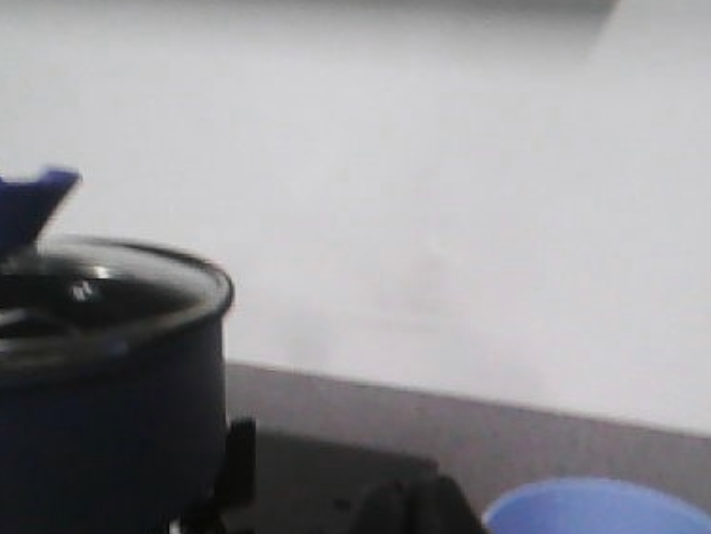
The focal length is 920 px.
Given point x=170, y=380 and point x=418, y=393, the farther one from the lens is point x=418, y=393.
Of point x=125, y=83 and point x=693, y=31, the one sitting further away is point x=125, y=83.
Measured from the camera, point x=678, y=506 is 311 mm away.
